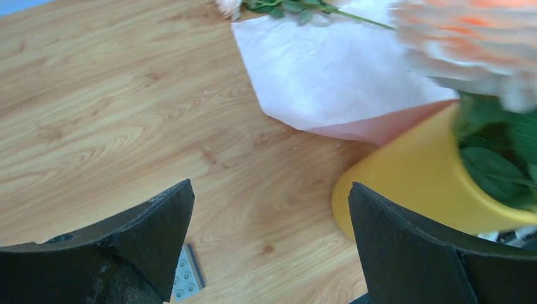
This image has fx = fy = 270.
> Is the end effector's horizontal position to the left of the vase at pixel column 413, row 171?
Yes.
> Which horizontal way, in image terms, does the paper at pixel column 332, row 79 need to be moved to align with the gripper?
Left.
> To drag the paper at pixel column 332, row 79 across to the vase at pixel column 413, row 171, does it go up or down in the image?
Down.
